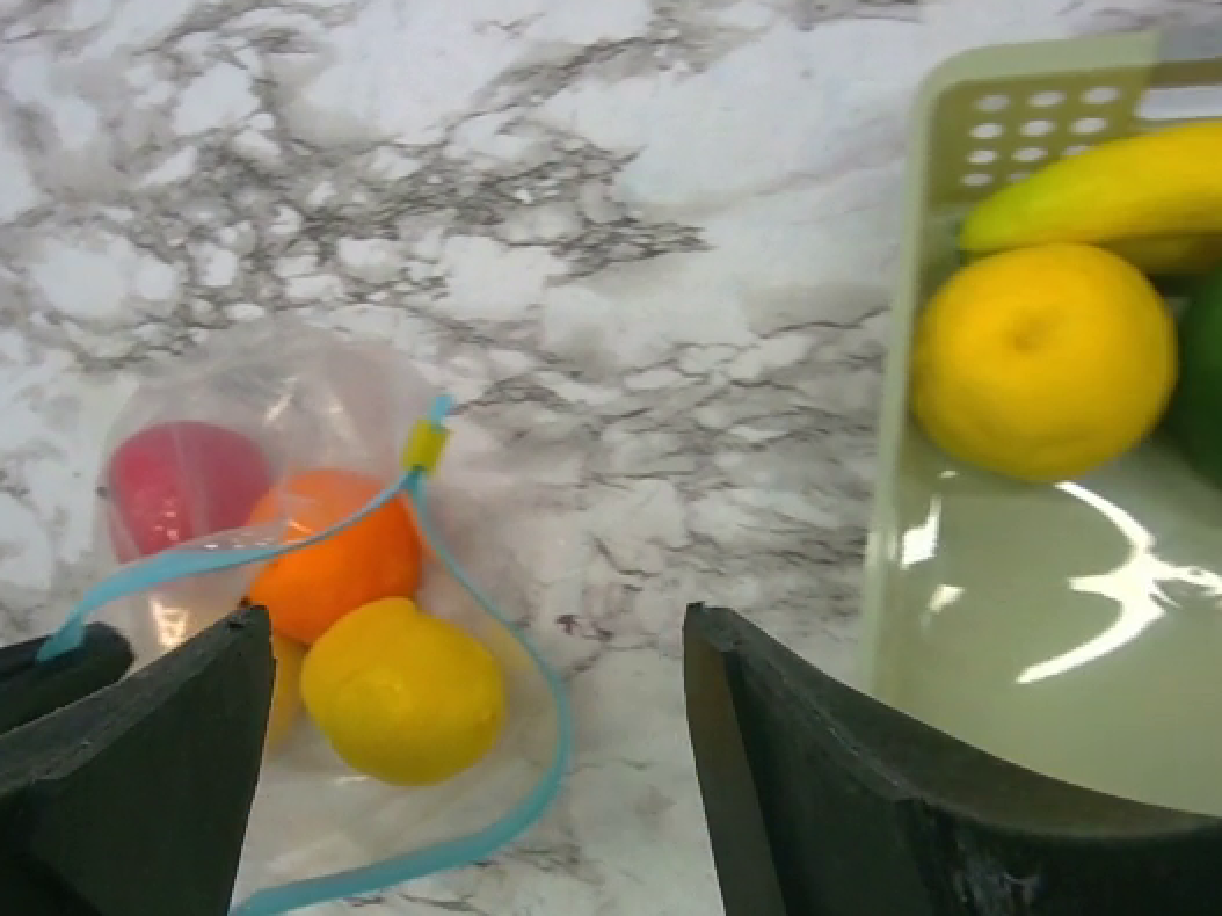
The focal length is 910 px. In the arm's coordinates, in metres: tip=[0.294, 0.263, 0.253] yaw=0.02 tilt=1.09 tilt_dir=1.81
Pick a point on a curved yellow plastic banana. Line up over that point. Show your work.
Curved yellow plastic banana: at (1176, 182)
Going straight down, the gripper lands at: (730, 656)
Error right in the image ≈ 0.150 m
Error up in the image ≈ 0.134 m
Image right, in the arm's axes = (cos(yaw), sin(yaw)) = (cos(0.02), sin(0.02)) = (1.000, 0.020)
Image up, in the arm's axes = (-sin(yaw), cos(yaw)) = (-0.020, 1.000)
Move = error right × image right + error up × image up = 0.150 × (1.000, 0.020) + 0.134 × (-0.020, 1.000) = (0.147, 0.137) m
Target = tip + move = (0.294, 0.263) + (0.147, 0.137) = (0.441, 0.400) m
Distance to move = √(0.147² + 0.137²) = 0.201 m
Lined up before moving (within 0.02 m)? 0.201 ≥ 0.02, so no
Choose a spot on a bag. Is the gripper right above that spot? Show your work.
Bag: at (281, 432)
Going straight down, the gripper lands at: (730, 656)
Error right in the image ≈ -0.214 m
Error up in the image ≈ 0.114 m
Image right, in the arm's axes = (cos(yaw), sin(yaw)) = (cos(0.02), sin(0.02)) = (1.000, 0.020)
Image up, in the arm's axes = (-sin(yaw), cos(yaw)) = (-0.020, 1.000)
Move = error right × image right + error up × image up = -0.214 × (1.000, 0.020) + 0.114 × (-0.020, 1.000) = (-0.216, 0.110) m
Target = tip + move = (0.294, 0.263) + (-0.216, 0.110) = (0.078, 0.373) m
Distance to move = √((-0.216)² + 0.110²) = 0.242 m
Lined up (within 0.02 m)? 0.242 ≥ 0.02, so no
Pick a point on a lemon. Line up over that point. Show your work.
Lemon: at (1044, 346)
Going straight down, the gripper lands at: (730, 656)
Error right in the image ≈ 0.110 m
Error up in the image ≈ 0.087 m
Image right, in the arm's axes = (cos(yaw), sin(yaw)) = (cos(0.02), sin(0.02)) = (1.000, 0.020)
Image up, in the arm's axes = (-sin(yaw), cos(yaw)) = (-0.020, 1.000)
Move = error right × image right + error up × image up = 0.110 × (1.000, 0.020) + 0.087 × (-0.020, 1.000) = (0.108, 0.089) m
Target = tip + move = (0.294, 0.263) + (0.108, 0.089) = (0.402, 0.352) m
Distance to move = √(0.108² + 0.089²) = 0.140 m
Lined up before moving (within 0.02 m)? 0.140 ≥ 0.02, so no
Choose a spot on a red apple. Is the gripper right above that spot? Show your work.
Red apple: at (188, 478)
Going straight down, the gripper lands at: (730, 656)
Error right in the image ≈ -0.208 m
Error up in the image ≈ 0.076 m
Image right, in the arm's axes = (cos(yaw), sin(yaw)) = (cos(0.02), sin(0.02)) = (1.000, 0.020)
Image up, in the arm's axes = (-sin(yaw), cos(yaw)) = (-0.020, 1.000)
Move = error right × image right + error up × image up = -0.208 × (1.000, 0.020) + 0.076 × (-0.020, 1.000) = (-0.210, 0.072) m
Target = tip + move = (0.294, 0.263) + (-0.210, 0.072) = (0.084, 0.335) m
Distance to move = √((-0.210)² + 0.072²) = 0.222 m
Lined up (within 0.02 m)? 0.222 ≥ 0.02, so no
